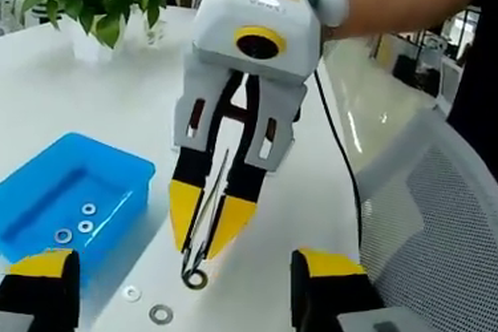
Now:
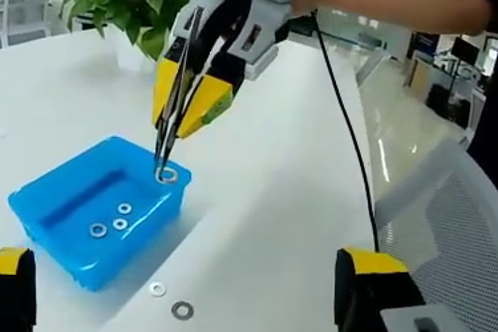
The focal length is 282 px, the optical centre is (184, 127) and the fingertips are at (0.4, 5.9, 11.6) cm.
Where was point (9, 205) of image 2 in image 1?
out of view
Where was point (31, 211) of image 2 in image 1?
out of view
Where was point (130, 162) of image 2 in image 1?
[90, 158]
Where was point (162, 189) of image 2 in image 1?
[125, 184]
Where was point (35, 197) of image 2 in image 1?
out of view
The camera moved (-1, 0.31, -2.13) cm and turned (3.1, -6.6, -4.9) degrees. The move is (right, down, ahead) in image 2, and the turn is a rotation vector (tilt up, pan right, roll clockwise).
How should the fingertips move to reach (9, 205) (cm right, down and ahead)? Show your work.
Same point in image 1: out of view, so can't triangulate
Depth ≈ 22.5 cm
Right of the camera ≈ -16.7 cm
Down from the camera ≈ 7.4 cm
Offset = (right, down, depth) - fingertips = (-16.7, 7.4, 22.5) - (0.4, 5.9, 11.6) = (-17.1, 1.5, 10.9) cm
Between the fingers? no
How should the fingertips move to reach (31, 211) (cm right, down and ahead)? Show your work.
Same point in image 1: out of view, so can't triangulate
Depth ≈ 25.8 cm
Right of the camera ≈ -16.3 cm
Down from the camera ≈ 9.0 cm
Offset = (right, down, depth) - fingertips = (-16.3, 9.0, 25.8) - (0.4, 5.9, 11.6) = (-16.7, 3.1, 14.2) cm
Between the fingers? no
